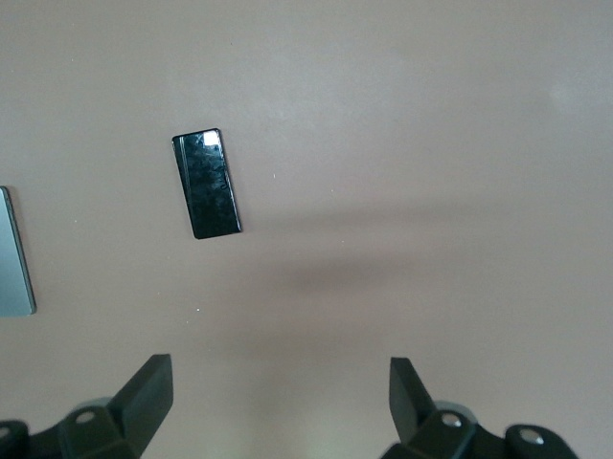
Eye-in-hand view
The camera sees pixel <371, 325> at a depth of 60.4 cm.
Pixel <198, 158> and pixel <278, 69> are 17.3 cm apart.
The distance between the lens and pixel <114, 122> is 54.4 cm.
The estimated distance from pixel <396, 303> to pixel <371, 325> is 5.5 cm.
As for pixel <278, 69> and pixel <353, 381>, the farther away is pixel <353, 381>.
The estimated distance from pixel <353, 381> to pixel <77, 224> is 51.5 cm.
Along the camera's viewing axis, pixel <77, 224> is 57.6 cm out.
